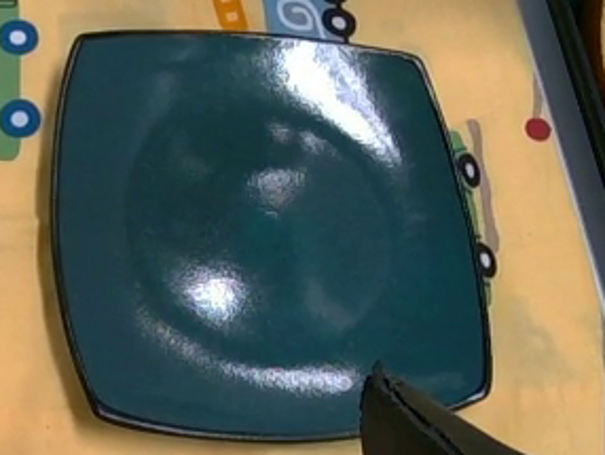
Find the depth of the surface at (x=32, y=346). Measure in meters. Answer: 0.315 meters
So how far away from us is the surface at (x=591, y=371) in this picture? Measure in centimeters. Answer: 40.2 centimeters
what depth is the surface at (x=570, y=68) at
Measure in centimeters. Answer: 46.6 centimeters
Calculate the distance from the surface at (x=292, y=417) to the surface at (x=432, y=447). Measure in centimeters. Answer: 21.6 centimeters
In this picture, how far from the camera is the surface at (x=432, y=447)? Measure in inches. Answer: 4.4 inches
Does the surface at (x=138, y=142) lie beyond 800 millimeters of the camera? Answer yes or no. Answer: no
